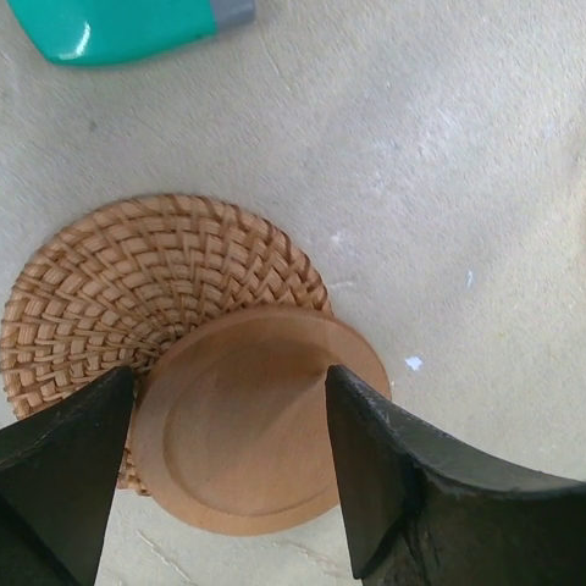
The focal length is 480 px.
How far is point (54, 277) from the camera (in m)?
0.138
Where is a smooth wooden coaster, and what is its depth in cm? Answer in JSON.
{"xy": [231, 444], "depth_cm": 16.0}
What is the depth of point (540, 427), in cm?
20.7
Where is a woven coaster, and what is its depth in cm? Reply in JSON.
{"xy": [147, 269], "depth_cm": 14.1}
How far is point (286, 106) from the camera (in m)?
0.139
